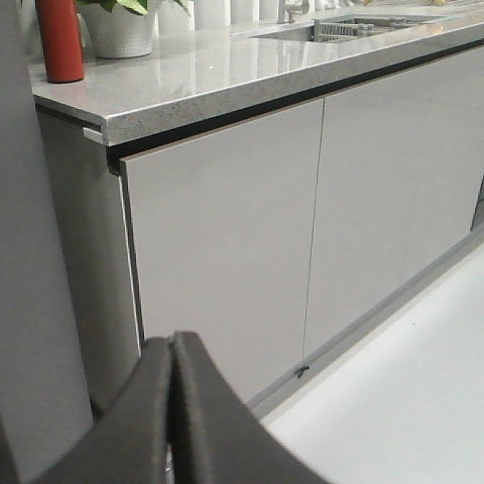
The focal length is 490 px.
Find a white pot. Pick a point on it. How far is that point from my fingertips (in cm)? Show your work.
Where the fingertips would meet: at (176, 365), depth ≈ 11.7 cm
White pot: at (121, 34), depth ≈ 108.6 cm
Forward = object depth - fingertip depth = 108.6 - 11.7 = 96.9 cm
Right of the fingertips ≈ -11.4 cm
Down from the fingertips ≈ -46.2 cm
Distance = √(forward² + right² + down²) = √(96.9² + (-11.4)² + (-46.2)²) = 108.0 cm
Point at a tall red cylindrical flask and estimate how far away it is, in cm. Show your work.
Location: (67, 30)
Opposite edges: (43, 42), (80, 37)
Apparent span = √((80 - 43)² + (42 - 37)²) = 37 px
Real span ≈ 6.5 cm
Distance from the camera = focal length × real span / apparent span = 490 × 6.5 / 37 = 86.1 cm
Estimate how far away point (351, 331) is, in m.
1.412
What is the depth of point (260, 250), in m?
1.008
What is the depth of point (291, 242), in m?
1.073
